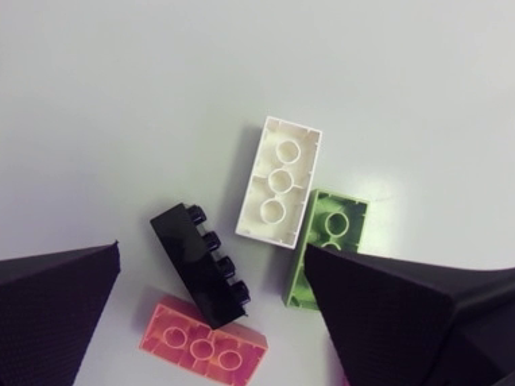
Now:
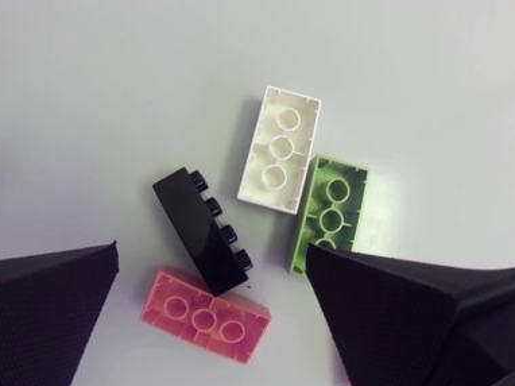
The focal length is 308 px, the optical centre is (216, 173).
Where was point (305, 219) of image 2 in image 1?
[303, 252]
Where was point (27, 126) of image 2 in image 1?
[23, 149]
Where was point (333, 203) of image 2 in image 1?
[332, 236]
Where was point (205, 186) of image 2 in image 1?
[203, 219]
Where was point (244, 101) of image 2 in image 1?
[243, 129]
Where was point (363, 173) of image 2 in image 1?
[362, 206]
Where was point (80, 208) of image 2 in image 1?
[77, 235]
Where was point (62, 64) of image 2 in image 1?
[58, 85]
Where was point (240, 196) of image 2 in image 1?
[238, 230]
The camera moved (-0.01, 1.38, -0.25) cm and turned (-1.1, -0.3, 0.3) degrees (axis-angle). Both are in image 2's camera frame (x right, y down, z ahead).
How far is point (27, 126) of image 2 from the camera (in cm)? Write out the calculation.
Match in image 1: (23, 149)
Lens distortion: too large to triangulate
Estimated depth ~ 19.3 cm
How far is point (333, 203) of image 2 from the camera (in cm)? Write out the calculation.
Match in image 1: (332, 236)
Lens distortion: too large to triangulate
Estimated depth ~ 15.1 cm
